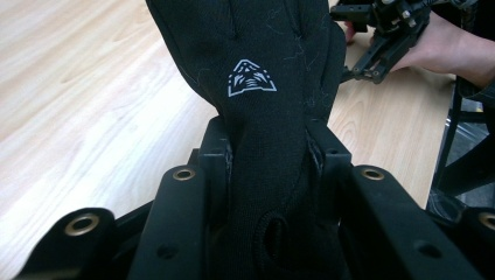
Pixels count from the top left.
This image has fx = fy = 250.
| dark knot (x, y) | not in frame |
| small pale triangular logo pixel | (251, 79) |
